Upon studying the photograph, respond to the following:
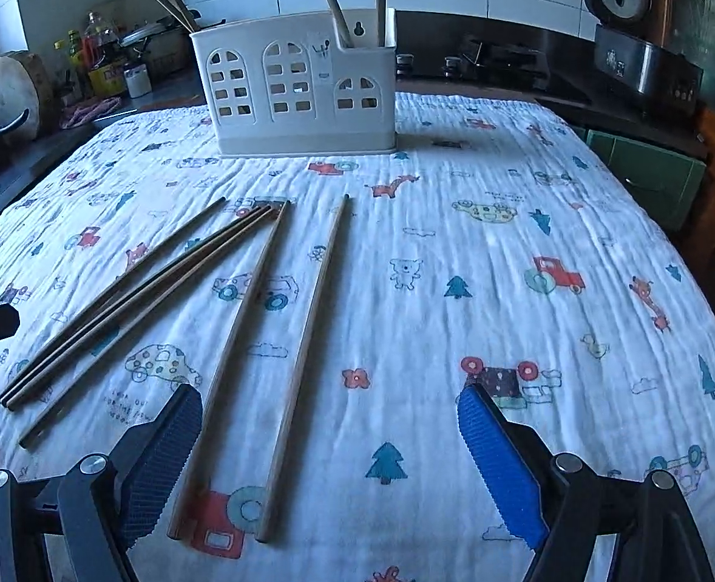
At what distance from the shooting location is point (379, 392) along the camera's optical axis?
168mm

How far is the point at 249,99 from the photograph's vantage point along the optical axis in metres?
0.316

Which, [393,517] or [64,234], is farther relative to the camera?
[64,234]

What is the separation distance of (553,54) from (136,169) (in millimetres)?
1215

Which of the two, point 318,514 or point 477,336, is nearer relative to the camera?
point 318,514

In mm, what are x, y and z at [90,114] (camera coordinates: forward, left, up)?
(668, 643, 438)

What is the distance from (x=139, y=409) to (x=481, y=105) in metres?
0.544

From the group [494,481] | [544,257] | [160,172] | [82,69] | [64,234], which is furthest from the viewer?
[82,69]

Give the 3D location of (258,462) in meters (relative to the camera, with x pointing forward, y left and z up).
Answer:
(0.144, 0.041, -0.073)

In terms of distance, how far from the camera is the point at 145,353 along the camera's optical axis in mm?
184

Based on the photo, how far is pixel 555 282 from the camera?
21.5 centimetres

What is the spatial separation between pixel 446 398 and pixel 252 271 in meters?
0.139

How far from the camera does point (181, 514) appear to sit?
123 millimetres

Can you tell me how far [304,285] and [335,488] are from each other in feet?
0.390

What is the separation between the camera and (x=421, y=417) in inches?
6.21

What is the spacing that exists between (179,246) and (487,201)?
23.8 cm

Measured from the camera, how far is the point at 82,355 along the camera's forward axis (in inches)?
7.15

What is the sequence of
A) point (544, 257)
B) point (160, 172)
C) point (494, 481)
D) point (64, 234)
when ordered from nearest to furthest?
point (494, 481) → point (544, 257) → point (64, 234) → point (160, 172)

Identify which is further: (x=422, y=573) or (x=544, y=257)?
(x=544, y=257)

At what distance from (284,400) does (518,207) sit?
22.8 centimetres

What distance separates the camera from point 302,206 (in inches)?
10.98

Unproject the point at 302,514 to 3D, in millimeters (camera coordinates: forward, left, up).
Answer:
(128, 20, -88)

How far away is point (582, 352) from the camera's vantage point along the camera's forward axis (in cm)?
17.7
